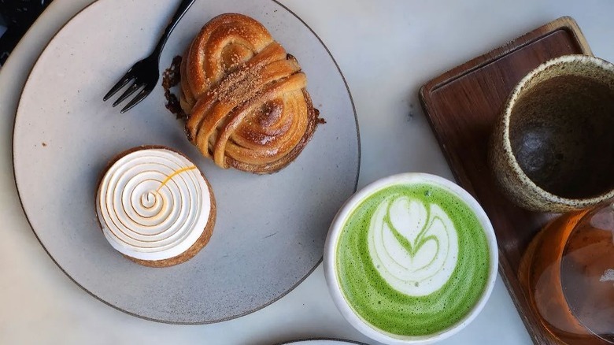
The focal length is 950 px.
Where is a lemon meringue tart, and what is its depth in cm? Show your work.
Position in the image: (156, 205)
Edges: (113, 160), (195, 254)
Span in pixels = √((195 − 113)² + (254 − 160)²) = 125 px
Actual span ≈ 8.1 cm
Distance = focal length × actual span / span in pixels = 950 × 8.1 / 125 = 61.6 cm
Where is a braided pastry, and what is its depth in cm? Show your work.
Position in the image: (245, 97)
Edges: (212, 20), (278, 169)
Span in pixels = √((278 − 212)² + (169 − 20)²) = 163 px
Actual span ≈ 10.8 cm
Distance = focal length × actual span / span in pixels = 950 × 10.8 / 163 = 62.9 cm
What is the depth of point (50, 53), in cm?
62.3
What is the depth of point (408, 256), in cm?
58.6
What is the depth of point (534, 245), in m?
0.637
